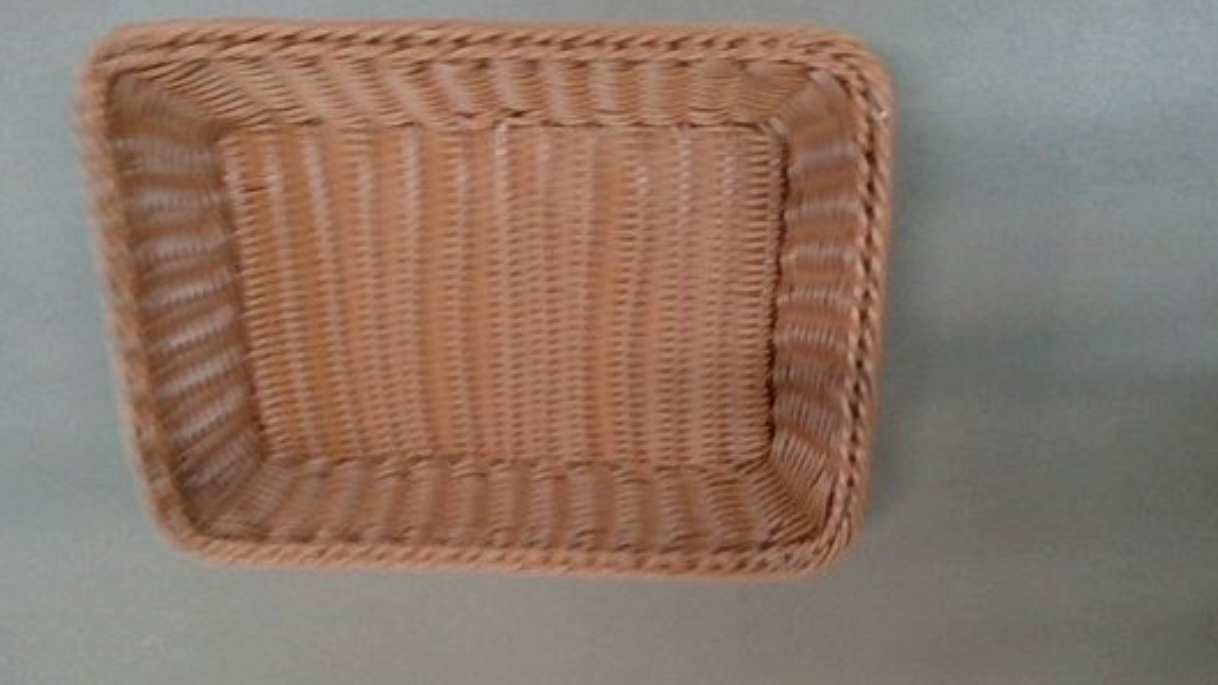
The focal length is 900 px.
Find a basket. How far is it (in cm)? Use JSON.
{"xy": [478, 296], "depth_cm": 45.1}
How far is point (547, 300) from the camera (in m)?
0.451
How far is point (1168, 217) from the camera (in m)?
0.434
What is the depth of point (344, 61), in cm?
37.4
